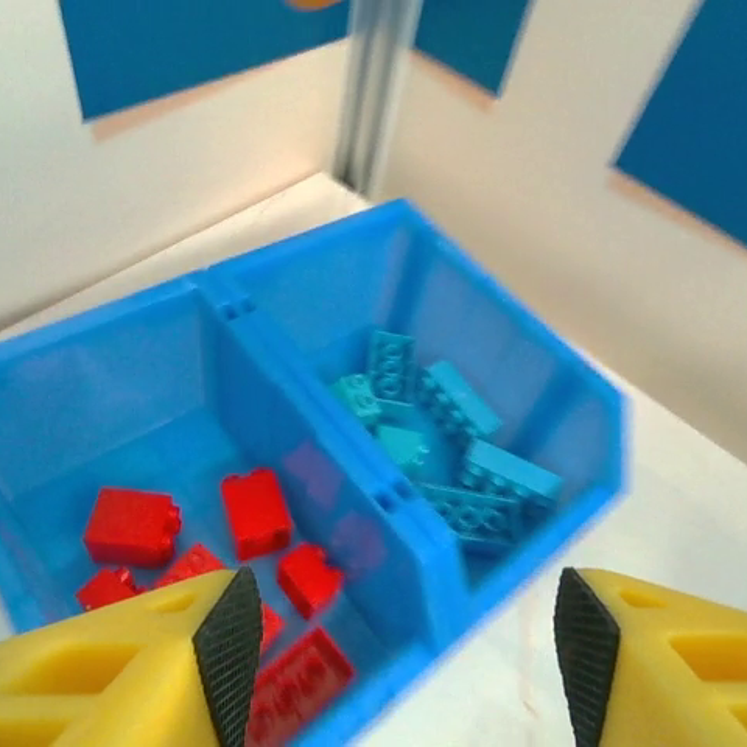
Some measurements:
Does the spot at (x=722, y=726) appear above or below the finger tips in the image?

Below

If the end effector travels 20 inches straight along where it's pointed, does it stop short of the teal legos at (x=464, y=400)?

No

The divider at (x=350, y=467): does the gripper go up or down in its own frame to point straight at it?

down

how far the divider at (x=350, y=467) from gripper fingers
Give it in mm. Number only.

197

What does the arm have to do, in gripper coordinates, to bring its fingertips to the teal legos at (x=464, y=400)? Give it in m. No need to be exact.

0.04 right / 0.13 down / 0.31 forward

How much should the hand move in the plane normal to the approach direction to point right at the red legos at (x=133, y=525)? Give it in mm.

145 left / 144 down

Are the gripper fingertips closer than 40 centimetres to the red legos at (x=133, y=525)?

Yes

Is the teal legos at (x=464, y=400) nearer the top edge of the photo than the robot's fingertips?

Yes

